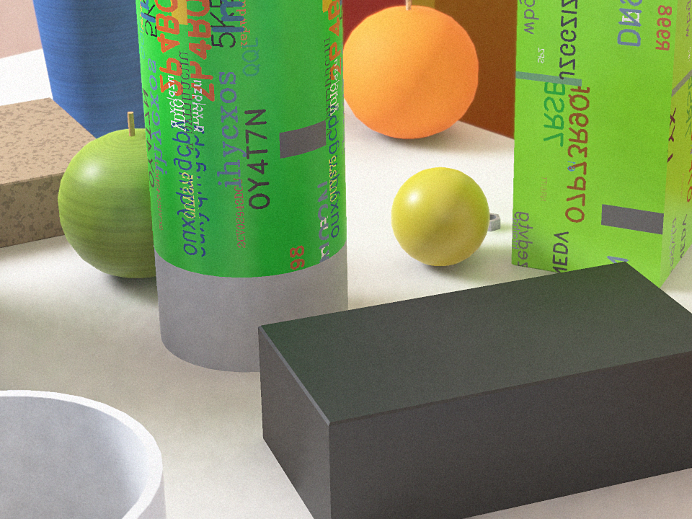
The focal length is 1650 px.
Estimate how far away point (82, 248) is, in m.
0.691
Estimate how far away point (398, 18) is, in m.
0.839
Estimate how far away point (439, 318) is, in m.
0.568
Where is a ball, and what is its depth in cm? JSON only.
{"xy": [440, 216], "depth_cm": 69.3}
